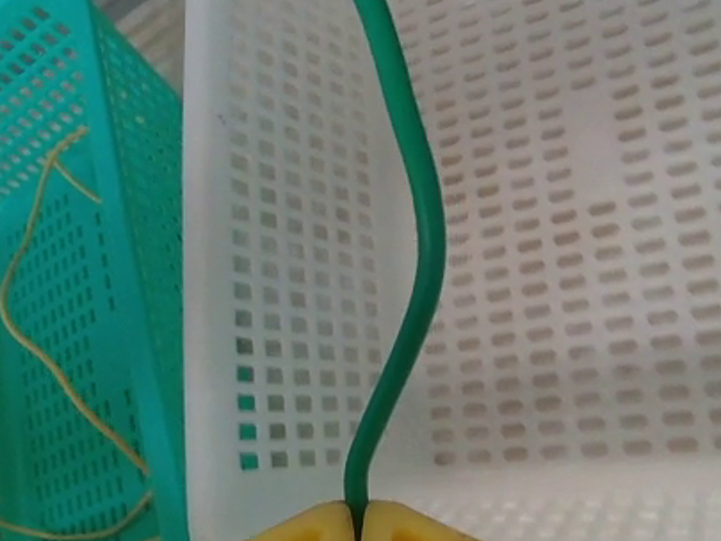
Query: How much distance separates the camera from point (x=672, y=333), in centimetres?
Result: 26.4
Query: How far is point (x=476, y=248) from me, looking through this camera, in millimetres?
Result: 310
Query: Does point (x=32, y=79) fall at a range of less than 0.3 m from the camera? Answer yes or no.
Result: No
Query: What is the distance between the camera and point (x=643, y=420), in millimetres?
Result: 264
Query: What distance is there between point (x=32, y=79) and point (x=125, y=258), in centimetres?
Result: 20.0
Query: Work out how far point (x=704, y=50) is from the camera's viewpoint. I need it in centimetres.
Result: 28.0
